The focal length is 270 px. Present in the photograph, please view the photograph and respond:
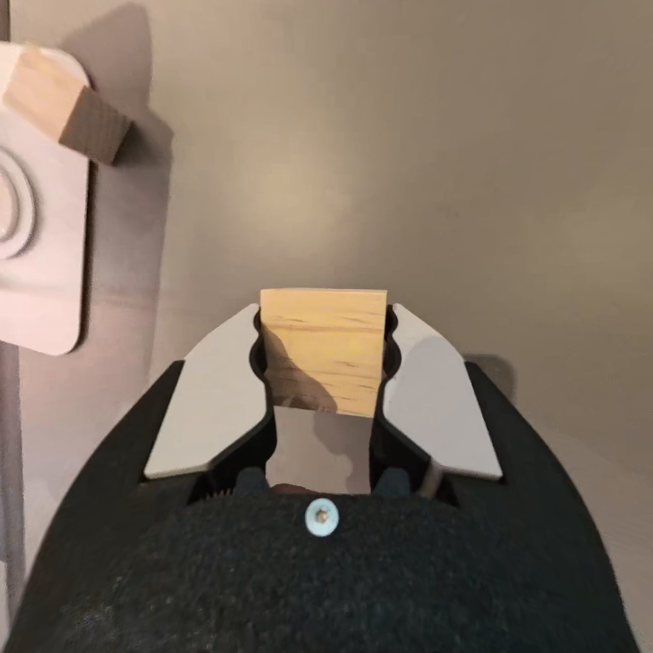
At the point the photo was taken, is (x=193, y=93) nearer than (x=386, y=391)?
No

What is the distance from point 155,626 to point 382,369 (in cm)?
8.8

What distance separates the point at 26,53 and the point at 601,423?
40.9cm

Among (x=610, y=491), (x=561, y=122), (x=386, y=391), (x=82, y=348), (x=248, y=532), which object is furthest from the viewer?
(x=82, y=348)

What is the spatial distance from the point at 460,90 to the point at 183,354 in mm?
256

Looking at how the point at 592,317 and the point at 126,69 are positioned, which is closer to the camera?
the point at 592,317

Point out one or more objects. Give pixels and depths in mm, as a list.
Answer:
- grey table (459, 177): 166 mm
- big plain wooden cube (325, 353): 111 mm

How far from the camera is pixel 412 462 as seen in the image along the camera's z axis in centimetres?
6.5

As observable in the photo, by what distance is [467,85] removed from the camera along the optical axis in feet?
0.52

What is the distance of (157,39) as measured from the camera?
185 millimetres

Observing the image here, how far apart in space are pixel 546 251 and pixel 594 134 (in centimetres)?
6.5

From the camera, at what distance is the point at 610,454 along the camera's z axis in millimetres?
174

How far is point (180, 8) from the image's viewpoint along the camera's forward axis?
0.18m

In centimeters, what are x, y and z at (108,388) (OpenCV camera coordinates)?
(-18.7, 5.3, 23.6)

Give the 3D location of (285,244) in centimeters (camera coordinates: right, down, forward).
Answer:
(-2.9, -5.7, 19.1)

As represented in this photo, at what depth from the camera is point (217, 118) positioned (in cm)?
18.6

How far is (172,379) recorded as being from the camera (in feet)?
0.27

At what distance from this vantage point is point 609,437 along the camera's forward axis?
0.565ft
